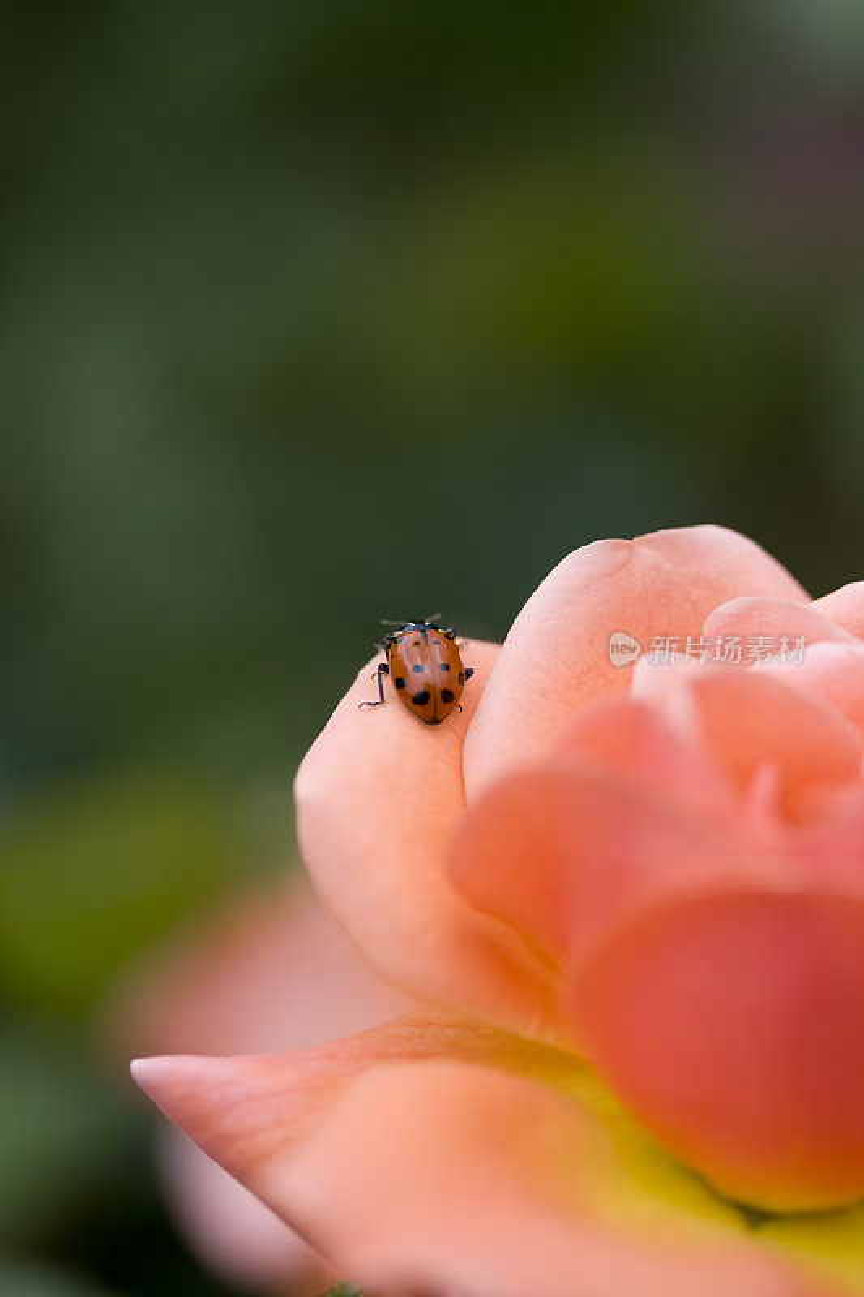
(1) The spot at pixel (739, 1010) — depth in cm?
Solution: Roughly 11.7 centimeters.
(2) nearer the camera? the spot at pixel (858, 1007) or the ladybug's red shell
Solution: Pretty sure it's the spot at pixel (858, 1007).
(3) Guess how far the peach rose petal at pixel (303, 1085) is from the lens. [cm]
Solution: 12.6 centimeters.
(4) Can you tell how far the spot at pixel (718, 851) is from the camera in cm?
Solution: 11.1 centimeters.
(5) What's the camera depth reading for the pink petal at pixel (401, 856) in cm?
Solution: It's about 12.7 centimeters away.
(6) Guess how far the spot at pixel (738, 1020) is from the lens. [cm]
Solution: Roughly 11.7 centimeters from the viewpoint.
